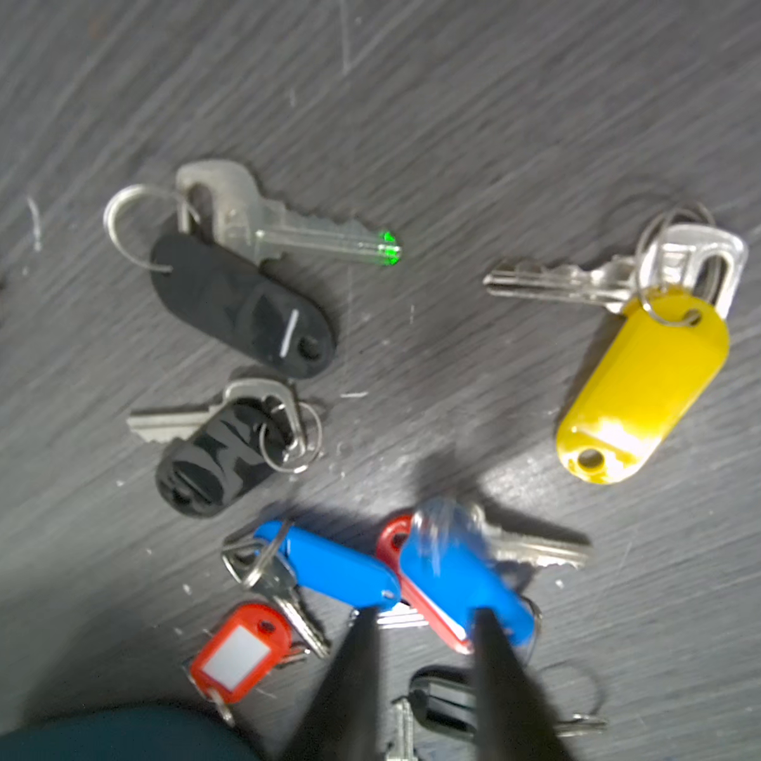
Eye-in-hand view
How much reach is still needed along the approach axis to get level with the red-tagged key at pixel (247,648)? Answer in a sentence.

The red-tagged key at pixel (247,648) is 3cm ahead.

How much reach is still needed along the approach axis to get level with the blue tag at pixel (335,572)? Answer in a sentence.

The blue tag at pixel (335,572) is 3cm ahead.

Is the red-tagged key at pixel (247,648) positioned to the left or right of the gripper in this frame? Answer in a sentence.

That's left.

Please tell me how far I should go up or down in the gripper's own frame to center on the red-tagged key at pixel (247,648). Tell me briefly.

6cm down in the tool frame.

